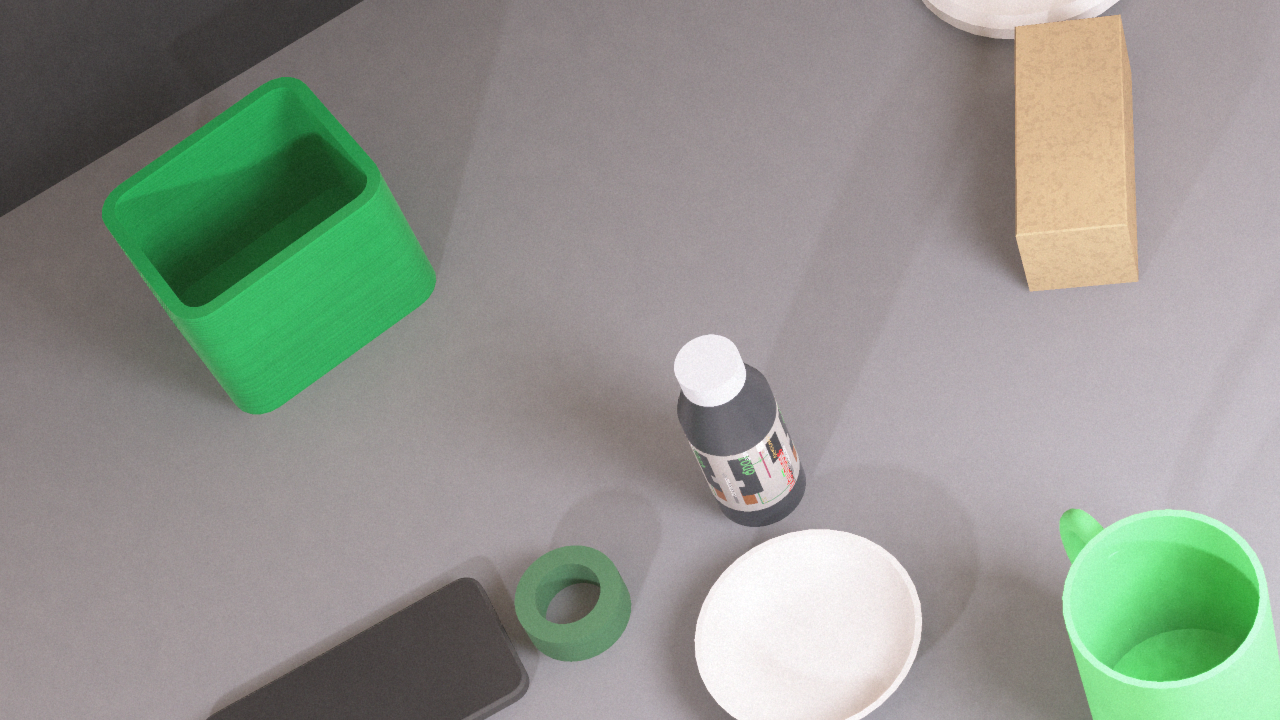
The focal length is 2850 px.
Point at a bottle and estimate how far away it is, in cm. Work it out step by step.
Location: (737, 433)
Opposite edges: (692, 449), (779, 410)
Apparent size = √((779 − 692)² + (449 − 410)²) = 95 px
Real size ≈ 4.4 cm
Depth = focal length × real size ÷ apparent size = 2850 × 4.4 ÷ 95 = 132.0 cm
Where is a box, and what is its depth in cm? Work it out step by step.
Location: (1075, 154)
Opposite edges: (1069, 20), (1078, 286)
Apparent size = √((1078 − 1069)² + (286 − 20)²) = 266 px
Real size ≈ 13.6 cm
Depth = focal length × real size ÷ apparent size = 2850 × 13.6 ÷ 266 = 145.7 cm
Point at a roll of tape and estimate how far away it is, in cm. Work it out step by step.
Location: (582, 631)
Opposite edges: (544, 555), (602, 652)
Apparent size = √((602 − 544)² + (652 − 555)²) = 113 px
Real size ≈ 5.5 cm
Depth = focal length × real size ÷ apparent size = 2850 × 5.5 ÷ 113 = 138.7 cm
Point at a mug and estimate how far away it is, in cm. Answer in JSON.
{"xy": [1169, 619], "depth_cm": 124.8}
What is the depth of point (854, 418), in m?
1.365
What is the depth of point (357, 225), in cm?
140.7
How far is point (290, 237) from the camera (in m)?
1.516
